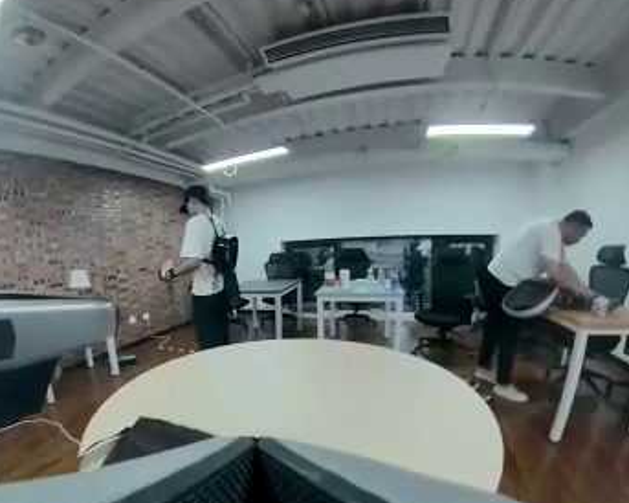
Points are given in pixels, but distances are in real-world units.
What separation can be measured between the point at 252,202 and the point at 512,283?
13.516 ft

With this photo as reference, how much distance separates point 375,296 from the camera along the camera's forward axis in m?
2.411

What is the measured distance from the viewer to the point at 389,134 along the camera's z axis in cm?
413.1

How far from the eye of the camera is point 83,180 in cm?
247.2

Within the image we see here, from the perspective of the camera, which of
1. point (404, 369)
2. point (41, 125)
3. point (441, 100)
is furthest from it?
point (441, 100)

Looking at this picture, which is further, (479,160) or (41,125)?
(479,160)

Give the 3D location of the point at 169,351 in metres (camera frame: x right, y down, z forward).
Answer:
(-1.688, 1.155, 2.811)

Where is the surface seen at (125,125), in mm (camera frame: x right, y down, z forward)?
(-2217, -1648, 2843)

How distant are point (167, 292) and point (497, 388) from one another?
411.7cm

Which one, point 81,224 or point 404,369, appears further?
point 81,224

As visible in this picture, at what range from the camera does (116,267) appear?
9.389 ft

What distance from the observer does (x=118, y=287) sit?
112.38 inches

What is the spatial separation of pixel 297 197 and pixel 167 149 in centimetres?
221.9

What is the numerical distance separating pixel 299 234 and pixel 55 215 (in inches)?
141.03

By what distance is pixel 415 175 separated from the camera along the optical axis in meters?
4.314

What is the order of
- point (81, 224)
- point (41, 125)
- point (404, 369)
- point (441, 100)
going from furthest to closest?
point (441, 100)
point (81, 224)
point (41, 125)
point (404, 369)

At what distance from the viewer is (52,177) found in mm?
2096

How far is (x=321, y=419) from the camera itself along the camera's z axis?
55.6 centimetres

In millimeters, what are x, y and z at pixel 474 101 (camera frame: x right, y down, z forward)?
(2073, -1940, 3323)

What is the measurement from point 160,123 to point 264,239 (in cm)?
264.3

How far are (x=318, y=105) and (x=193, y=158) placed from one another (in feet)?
7.937

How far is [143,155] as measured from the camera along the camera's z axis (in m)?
3.042

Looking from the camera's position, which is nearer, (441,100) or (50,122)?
(50,122)
